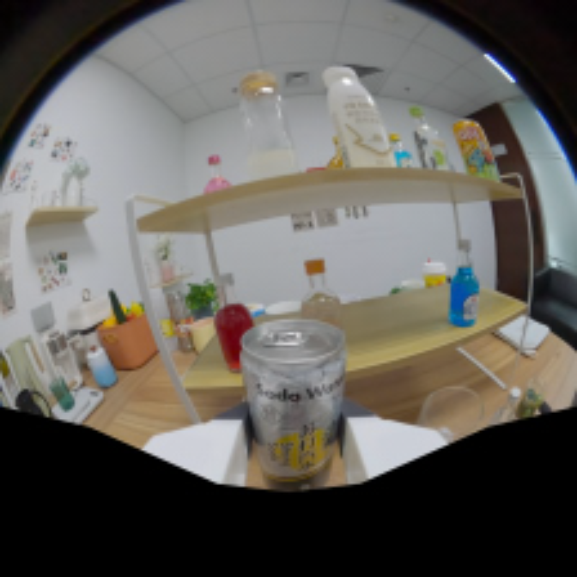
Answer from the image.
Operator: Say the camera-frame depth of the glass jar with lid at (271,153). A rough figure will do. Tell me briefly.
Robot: 6 inches, roughly.
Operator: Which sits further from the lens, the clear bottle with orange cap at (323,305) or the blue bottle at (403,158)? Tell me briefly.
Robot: The blue bottle is deeper.
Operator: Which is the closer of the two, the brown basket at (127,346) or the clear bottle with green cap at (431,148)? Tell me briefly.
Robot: Looks like the clear bottle with green cap.
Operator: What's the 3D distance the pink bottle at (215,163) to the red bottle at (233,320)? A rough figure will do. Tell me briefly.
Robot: Just about 9 inches.
